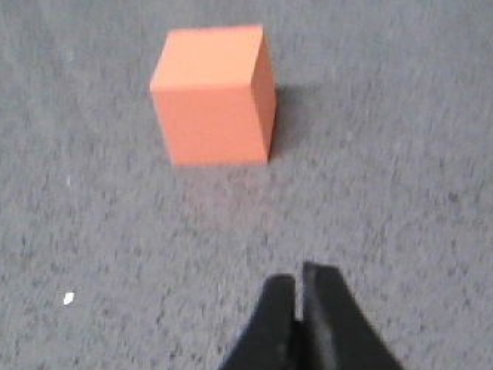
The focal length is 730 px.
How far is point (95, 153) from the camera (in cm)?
46.8
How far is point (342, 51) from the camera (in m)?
0.528
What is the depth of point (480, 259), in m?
0.374
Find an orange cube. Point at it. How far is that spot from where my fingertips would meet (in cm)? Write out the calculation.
Where the fingertips would meet: pixel (309, 326), depth ~ 11.7 cm
Orange cube: pixel (211, 83), depth ~ 41.2 cm
Forward = object depth - fingertip depth = 41.2 - 11.7 = 29.5 cm
Right of the fingertips ~ -4.8 cm
Down from the fingertips ~ -5.5 cm
Distance = sqrt(forward**2 + right**2 + down**2) = sqrt(29.5**2 + (-4.8)**2 + (-5.5)**2) = 30.4 cm
